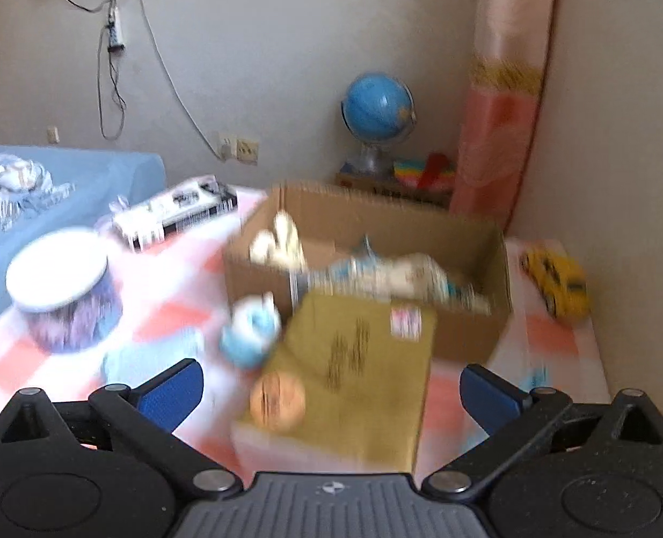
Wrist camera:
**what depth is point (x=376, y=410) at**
roughly 0.203m

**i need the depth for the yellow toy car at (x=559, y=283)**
roughly 0.361m

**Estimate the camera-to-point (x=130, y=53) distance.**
roughly 1.274m

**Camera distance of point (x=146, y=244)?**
roughly 0.427m

